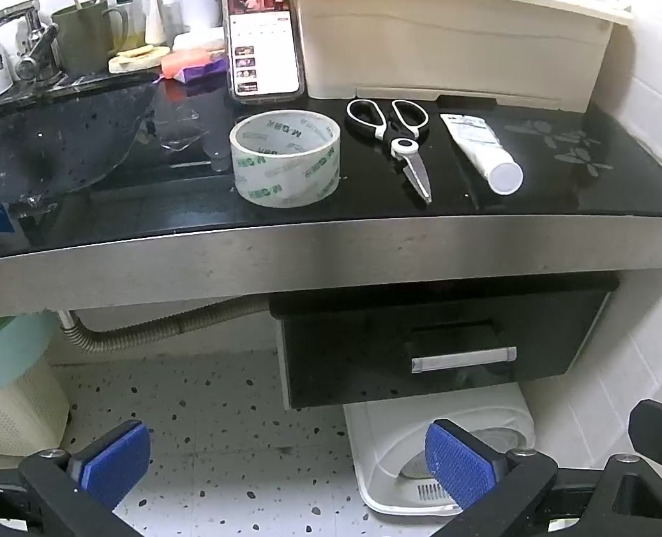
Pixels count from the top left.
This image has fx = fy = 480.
What depth does the camera see the point located at (35, 151) at? Measure in m. A rough figure will do. Tell me briefly.
Answer: Roughly 0.57 m.
am i right that the basket located at (5, 418) is further from camera than the white tube located at (482, 154)
Answer: yes
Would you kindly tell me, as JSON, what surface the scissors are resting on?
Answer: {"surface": "glossy black countertop"}
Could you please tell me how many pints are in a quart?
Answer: There are 2 pints in a quart.
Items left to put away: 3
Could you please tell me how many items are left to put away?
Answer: 3 items
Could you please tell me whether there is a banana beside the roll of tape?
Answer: No, there isn't.
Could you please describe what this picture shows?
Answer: A gripper with blue pads is in front of a dark counter holding a roll of tape, scissors, a white tube and a phone, with a black drawer below.
What distance is there between the cream dish box located at (442, 28) and the silver handle located at (462, 358)? Measure in m. A rough figure will do. Answer in a sentence.
Answer: My estimate is 0.39 m.
